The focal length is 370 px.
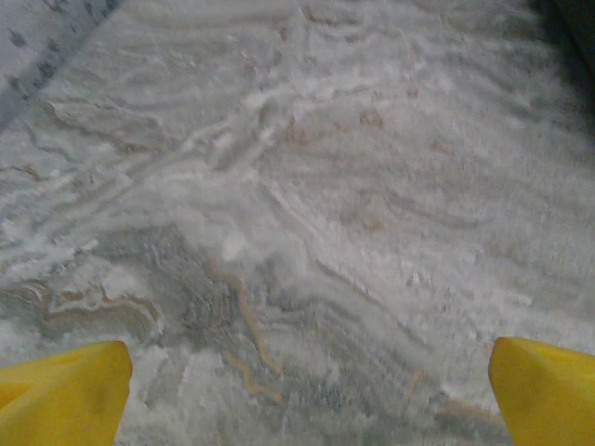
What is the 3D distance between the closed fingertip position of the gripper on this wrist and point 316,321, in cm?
5.7

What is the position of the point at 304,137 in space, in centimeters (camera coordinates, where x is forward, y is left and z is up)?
(21.0, -0.1, 5.0)

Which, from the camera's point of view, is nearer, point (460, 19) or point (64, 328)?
point (64, 328)

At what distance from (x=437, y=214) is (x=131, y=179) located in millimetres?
165

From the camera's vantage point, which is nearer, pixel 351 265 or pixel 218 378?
pixel 218 378

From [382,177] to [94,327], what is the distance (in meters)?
0.15

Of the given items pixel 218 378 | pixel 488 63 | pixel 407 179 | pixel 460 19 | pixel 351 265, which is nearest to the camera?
pixel 218 378

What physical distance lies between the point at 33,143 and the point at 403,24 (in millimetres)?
266

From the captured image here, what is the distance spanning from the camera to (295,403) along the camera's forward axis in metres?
0.13

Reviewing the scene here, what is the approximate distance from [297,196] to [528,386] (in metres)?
0.13

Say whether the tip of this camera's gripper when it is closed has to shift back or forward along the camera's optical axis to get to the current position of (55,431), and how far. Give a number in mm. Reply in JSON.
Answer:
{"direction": "back", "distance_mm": 25}

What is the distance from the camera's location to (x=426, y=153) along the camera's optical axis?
7.66 inches

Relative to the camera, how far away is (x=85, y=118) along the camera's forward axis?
24.0 centimetres

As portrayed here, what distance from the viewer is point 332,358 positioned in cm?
14.1

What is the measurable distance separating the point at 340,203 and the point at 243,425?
10.5cm

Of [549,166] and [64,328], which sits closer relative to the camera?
[64,328]

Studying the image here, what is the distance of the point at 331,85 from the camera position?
0.23 meters

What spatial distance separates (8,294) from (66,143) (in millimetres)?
102

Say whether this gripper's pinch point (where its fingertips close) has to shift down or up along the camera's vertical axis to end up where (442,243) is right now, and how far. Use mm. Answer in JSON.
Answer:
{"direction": "up", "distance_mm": 26}

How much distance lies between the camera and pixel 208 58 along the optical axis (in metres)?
0.27

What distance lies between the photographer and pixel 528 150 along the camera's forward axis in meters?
0.19

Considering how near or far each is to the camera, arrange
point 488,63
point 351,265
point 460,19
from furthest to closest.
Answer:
point 460,19, point 488,63, point 351,265

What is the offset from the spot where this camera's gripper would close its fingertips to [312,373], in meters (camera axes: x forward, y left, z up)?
(0.045, -0.003, -0.022)

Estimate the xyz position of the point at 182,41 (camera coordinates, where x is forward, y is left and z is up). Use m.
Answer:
(0.281, 0.093, 0.142)

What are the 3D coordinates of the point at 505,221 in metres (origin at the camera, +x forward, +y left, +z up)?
(0.167, -0.094, 0.001)

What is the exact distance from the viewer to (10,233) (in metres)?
0.19

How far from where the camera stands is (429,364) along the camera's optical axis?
0.446 ft
